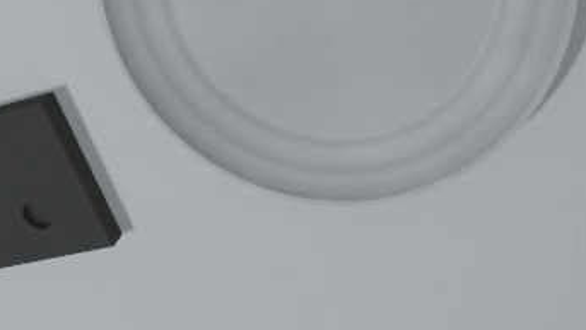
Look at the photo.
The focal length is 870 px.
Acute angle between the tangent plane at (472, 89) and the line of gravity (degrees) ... 75
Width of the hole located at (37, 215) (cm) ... 1.3
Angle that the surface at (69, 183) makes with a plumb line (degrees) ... 89
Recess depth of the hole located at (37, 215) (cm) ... 0.4
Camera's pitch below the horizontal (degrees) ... 59
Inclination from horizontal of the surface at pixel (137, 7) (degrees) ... 18
